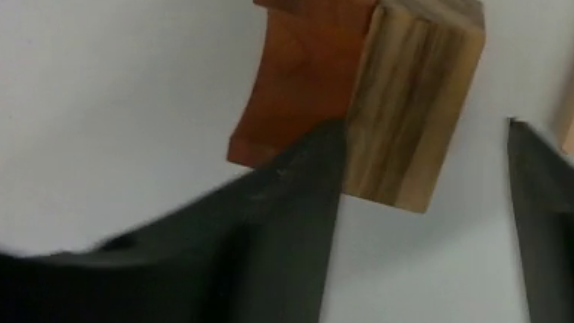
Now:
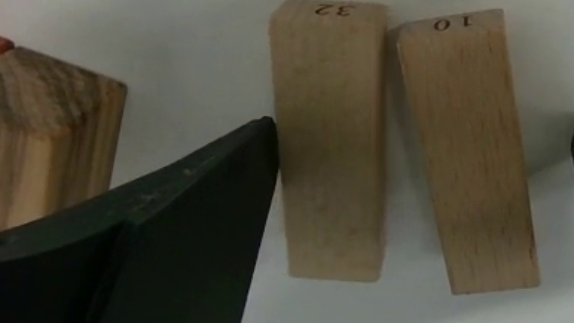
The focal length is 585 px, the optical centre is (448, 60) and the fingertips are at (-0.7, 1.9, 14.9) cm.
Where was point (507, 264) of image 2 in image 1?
out of view
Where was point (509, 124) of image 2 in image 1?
out of view
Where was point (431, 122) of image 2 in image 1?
out of view
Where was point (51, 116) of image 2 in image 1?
[467, 22]
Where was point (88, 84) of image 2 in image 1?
[462, 1]
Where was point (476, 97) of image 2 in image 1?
out of view
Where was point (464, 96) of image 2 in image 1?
out of view
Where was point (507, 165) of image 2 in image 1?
out of view
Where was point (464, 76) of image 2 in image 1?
out of view
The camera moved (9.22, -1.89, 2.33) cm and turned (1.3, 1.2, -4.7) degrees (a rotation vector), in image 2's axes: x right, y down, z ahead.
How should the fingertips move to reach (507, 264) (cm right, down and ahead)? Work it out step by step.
Same point in image 1: out of view, so can't triangulate
Estimated depth ≈ 15.2 cm
Right of the camera = (x - centre x) * depth / focal length = (507 - 448) * 15.2 / 585 = 1.5 cm
Down from the camera = (y - centre y) * depth / focal length = (264 - 60) * 15.2 / 585 = 5.3 cm
From the fingertips = (right, down, depth) - fingertips = (1.5, 5.3, 15.2) - (-0.7, 1.9, 14.9) = (2.2, 3.4, 0.3) cm
Between the fingers? no
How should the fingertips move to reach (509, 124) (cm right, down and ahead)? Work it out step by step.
Same point in image 1: out of view, so can't triangulate
Estimated depth ≈ 13.6 cm
Right of the camera = (x - centre x) * depth / focal length = (509 - 448) * 13.6 / 585 = 1.4 cm
Down from the camera = (y - centre y) * depth / focal length = (124 - 60) * 13.6 / 585 = 1.5 cm
From the fingertips = (right, down, depth) - fingertips = (1.4, 1.5, 13.6) - (-0.7, 1.9, 14.9) = (2.1, -0.4, -1.3) cm
Between the fingers? maybe
